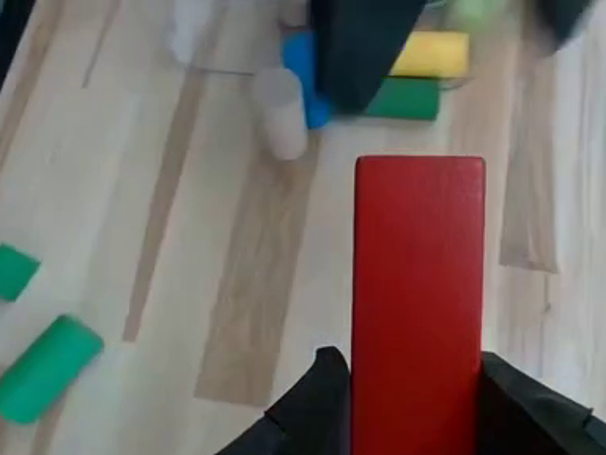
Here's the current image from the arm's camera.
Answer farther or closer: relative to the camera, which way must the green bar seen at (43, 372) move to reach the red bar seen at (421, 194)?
closer

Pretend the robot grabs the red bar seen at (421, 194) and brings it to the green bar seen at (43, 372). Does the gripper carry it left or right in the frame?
left

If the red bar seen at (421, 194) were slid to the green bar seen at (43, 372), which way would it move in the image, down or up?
down

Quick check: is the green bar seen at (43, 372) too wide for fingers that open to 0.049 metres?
no

